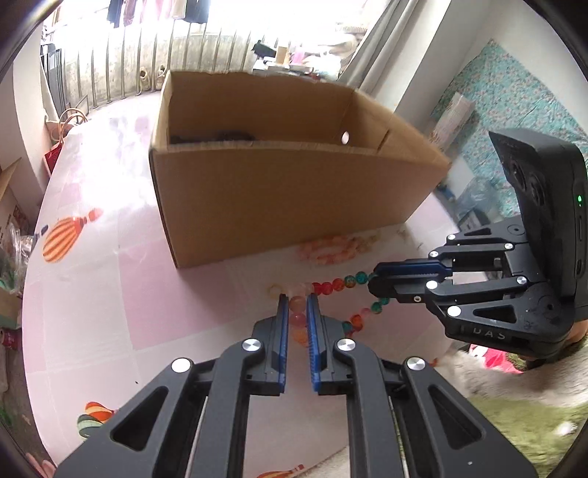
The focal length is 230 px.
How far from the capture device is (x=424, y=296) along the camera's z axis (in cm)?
13.6

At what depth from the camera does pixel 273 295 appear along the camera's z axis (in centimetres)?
18.6

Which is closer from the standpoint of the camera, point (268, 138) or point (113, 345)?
point (113, 345)

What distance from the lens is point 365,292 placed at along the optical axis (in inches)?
8.33

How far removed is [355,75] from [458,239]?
5.320 feet

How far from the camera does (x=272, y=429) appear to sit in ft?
0.396

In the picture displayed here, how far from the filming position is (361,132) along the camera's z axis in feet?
1.107

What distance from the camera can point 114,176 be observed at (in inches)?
8.23

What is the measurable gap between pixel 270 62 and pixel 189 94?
1245 mm

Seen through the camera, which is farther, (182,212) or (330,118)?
(330,118)

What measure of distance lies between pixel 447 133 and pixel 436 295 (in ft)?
5.788

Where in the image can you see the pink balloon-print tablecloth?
(95, 286)

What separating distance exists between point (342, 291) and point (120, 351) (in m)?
0.199

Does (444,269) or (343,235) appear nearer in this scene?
(444,269)

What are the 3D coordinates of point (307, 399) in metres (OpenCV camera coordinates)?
(0.010, 0.112, 0.141)

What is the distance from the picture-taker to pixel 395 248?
262 mm

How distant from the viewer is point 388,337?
18.9 cm

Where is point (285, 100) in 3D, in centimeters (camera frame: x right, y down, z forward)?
(-1.3, -22.0, 28.8)
